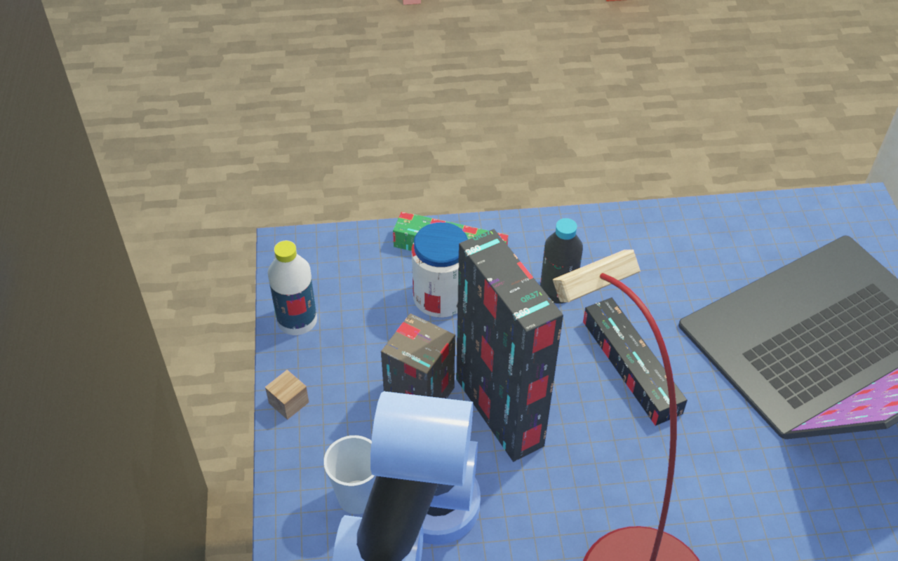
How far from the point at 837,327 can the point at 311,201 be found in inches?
66.02

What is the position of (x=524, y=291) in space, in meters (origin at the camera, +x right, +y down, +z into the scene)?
(0.089, 0.013, 1.263)

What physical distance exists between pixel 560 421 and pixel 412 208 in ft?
4.927

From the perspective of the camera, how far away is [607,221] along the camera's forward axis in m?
1.742

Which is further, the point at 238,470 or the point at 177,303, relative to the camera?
the point at 177,303

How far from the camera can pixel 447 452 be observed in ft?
3.444

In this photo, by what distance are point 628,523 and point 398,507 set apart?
405 millimetres

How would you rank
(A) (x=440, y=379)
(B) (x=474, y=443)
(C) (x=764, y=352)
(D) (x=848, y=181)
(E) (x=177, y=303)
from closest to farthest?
(B) (x=474, y=443) → (A) (x=440, y=379) → (C) (x=764, y=352) → (E) (x=177, y=303) → (D) (x=848, y=181)

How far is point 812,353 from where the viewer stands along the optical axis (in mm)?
1557

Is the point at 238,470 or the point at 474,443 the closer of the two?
the point at 474,443

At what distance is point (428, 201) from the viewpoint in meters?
2.937

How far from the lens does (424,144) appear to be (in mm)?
3084

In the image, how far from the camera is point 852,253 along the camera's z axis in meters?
1.684

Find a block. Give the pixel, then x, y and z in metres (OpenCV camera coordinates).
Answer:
[287, 394], at (-0.224, 0.158, 1.472)

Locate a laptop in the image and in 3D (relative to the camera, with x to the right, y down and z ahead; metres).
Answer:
(810, 343), at (0.533, 0.093, 1.570)

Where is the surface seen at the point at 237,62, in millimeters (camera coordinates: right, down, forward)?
(-660, -682, 3320)

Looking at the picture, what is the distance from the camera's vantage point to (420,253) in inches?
59.89

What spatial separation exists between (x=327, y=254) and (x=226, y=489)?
2.933ft

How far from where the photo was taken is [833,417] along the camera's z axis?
4.660ft
